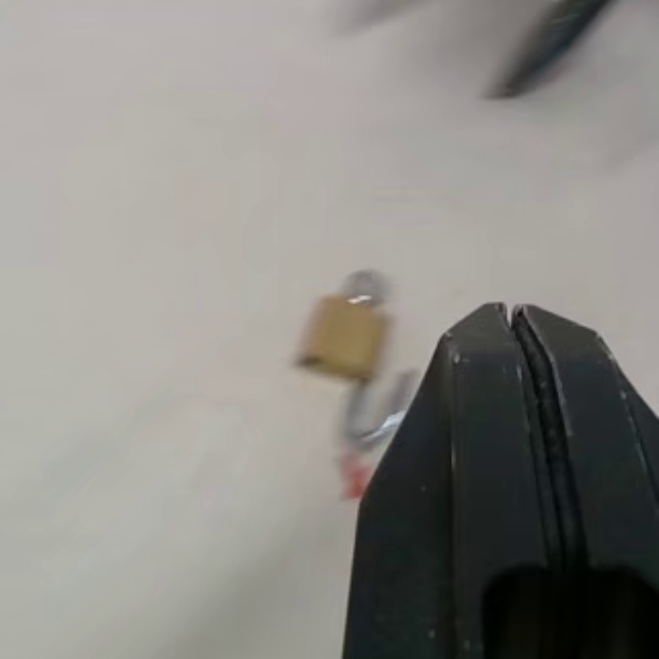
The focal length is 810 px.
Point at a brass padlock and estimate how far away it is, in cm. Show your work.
Position in the image: (347, 325)
Edges: (313, 314), (385, 332)
Size in the image = √((385 - 313)² + (332 - 314)²) = 74 px
True size ≈ 2.3 cm
Depth = focal length × true size / size in the image = 810 × 2.3 / 74 = 25.2 cm
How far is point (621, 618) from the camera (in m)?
0.061
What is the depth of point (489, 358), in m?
0.077
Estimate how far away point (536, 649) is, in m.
0.062
